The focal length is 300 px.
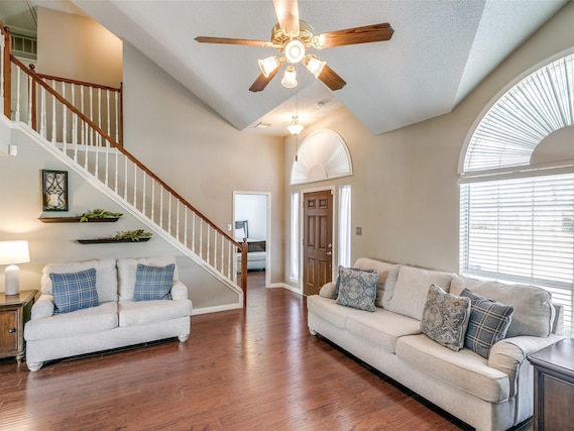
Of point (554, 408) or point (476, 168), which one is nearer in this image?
point (554, 408)

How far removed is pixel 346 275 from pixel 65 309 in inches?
133

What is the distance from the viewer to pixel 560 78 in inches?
108

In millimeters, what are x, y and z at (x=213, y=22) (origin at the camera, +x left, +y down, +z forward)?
(902, -2341, 3582)

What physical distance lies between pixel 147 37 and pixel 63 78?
5.75 ft

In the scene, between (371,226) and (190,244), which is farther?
(190,244)

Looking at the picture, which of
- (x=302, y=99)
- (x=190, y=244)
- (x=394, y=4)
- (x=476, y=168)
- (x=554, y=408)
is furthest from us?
(x=190, y=244)

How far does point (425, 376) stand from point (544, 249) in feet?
5.35

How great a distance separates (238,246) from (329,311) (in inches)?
86.2

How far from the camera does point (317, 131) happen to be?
578cm

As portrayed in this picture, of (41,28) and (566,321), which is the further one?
(41,28)

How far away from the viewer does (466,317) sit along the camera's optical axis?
8.64 feet

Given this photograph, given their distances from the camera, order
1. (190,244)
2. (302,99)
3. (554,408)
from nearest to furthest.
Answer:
(554,408), (302,99), (190,244)

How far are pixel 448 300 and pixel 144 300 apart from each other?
139 inches

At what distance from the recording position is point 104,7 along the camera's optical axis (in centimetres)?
439

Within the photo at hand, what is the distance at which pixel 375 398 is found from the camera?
2.72 metres

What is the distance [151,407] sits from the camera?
2.47 meters

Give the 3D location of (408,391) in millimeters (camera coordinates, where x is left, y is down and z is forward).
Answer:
(-1119, 1633, 2836)

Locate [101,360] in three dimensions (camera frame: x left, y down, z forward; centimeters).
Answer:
(210, 164, 326)

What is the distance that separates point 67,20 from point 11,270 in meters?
4.66

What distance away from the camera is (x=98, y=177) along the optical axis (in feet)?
15.3

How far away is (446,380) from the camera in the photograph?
240cm

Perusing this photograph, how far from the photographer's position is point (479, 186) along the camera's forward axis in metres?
3.41
